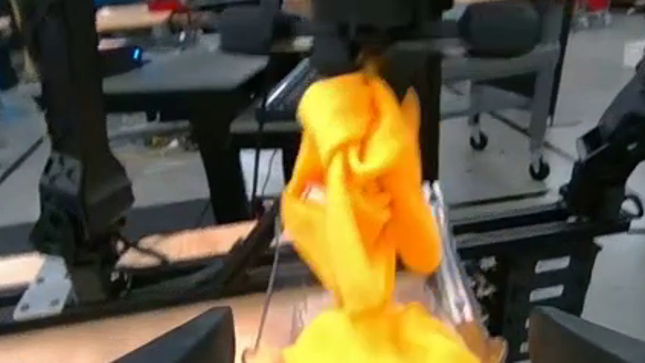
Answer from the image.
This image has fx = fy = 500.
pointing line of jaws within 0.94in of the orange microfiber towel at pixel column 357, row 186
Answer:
yes
